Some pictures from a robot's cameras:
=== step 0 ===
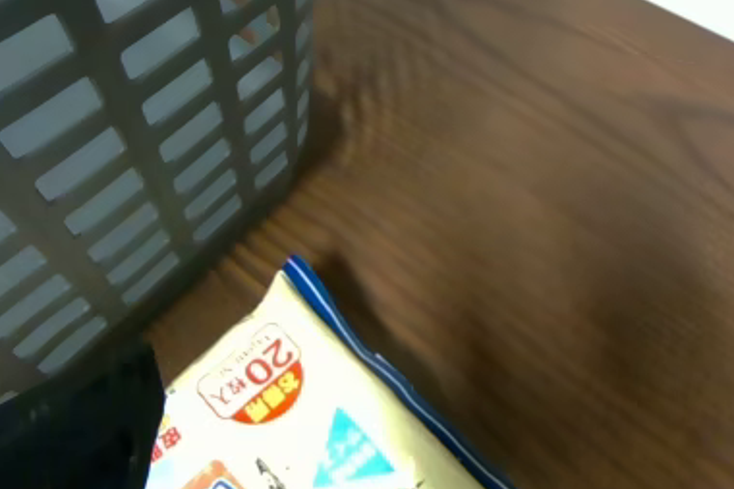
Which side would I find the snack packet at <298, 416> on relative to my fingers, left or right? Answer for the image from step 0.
left

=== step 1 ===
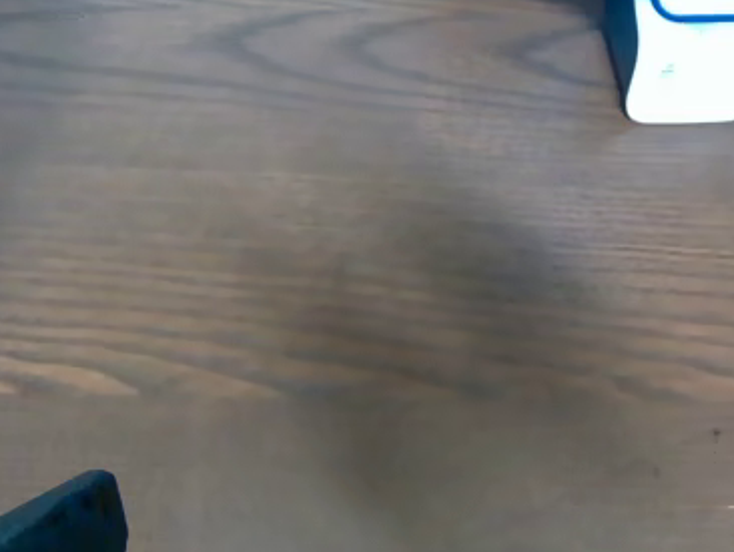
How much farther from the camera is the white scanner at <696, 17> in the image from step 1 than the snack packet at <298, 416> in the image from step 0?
13.7 centimetres

